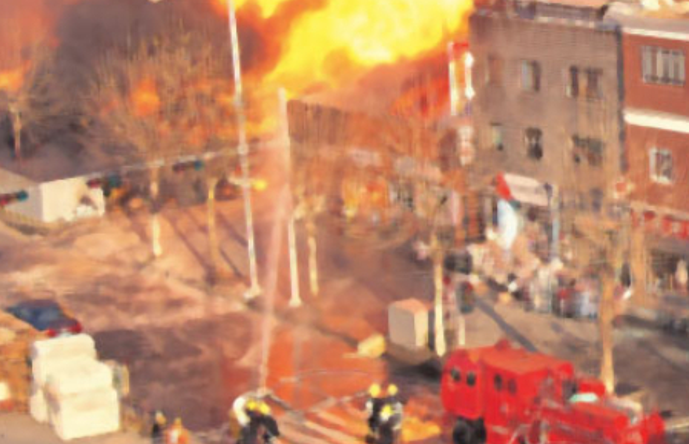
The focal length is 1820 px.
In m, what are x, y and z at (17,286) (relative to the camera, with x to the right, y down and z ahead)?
(-9.91, 1.95, 55.16)

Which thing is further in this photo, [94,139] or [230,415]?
[94,139]

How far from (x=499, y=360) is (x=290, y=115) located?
69.8ft

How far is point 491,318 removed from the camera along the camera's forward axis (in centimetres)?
4929

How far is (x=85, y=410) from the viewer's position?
134 ft

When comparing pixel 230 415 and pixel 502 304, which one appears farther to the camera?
pixel 502 304

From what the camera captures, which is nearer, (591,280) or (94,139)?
(591,280)

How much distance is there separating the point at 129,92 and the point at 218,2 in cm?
1579

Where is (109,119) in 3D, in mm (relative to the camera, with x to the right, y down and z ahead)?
(-7827, -3426, 60776)

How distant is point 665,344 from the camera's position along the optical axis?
152 ft

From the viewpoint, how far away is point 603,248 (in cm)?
4156

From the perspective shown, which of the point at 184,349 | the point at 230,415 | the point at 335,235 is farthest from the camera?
the point at 335,235

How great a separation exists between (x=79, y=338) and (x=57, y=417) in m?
2.05

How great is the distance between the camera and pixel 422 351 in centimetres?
4621

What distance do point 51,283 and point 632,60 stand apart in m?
19.0

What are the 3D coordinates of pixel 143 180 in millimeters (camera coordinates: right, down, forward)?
(-7071, -1456, 64067)

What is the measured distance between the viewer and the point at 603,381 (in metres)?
42.2

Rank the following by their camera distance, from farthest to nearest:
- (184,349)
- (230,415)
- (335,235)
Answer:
(335,235) → (184,349) → (230,415)

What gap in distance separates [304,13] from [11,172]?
1434 cm

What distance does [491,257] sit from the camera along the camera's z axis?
5215 cm

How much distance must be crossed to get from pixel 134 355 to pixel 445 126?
482 inches

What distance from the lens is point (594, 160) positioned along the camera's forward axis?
49.8 metres

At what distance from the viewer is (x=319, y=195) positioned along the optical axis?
5448cm
